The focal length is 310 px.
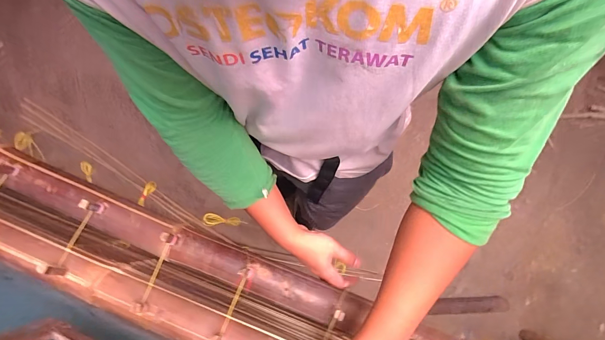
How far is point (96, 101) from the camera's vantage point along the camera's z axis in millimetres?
1675

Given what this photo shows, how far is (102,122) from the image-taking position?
162.4cm

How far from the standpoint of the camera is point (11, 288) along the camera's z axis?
1068 mm

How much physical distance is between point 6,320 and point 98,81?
3.968 feet

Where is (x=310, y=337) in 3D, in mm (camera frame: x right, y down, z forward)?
(13, 280, 527)

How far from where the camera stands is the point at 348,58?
0.898 ft

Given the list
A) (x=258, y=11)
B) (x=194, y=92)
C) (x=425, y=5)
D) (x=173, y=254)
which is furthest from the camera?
(x=173, y=254)

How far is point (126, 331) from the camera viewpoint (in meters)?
1.195

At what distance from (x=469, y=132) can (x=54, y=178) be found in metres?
0.690

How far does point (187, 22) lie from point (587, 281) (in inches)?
79.63

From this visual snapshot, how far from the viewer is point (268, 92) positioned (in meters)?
0.333

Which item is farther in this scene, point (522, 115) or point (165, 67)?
point (165, 67)

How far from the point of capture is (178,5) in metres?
0.235

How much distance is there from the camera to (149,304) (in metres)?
0.533

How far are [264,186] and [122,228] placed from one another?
0.975ft

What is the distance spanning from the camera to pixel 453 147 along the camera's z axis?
1.077 feet

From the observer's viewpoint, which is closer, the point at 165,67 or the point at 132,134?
the point at 165,67

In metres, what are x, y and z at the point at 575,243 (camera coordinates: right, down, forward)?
(1.307, 0.350, 1.507)

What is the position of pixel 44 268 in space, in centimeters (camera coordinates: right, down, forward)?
(-41.3, 15.8, 50.3)

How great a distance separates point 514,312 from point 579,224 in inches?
21.27

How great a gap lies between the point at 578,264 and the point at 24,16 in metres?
3.145

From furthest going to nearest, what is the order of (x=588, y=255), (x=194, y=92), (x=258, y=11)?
(x=588, y=255) > (x=194, y=92) > (x=258, y=11)

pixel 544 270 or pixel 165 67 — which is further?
pixel 544 270
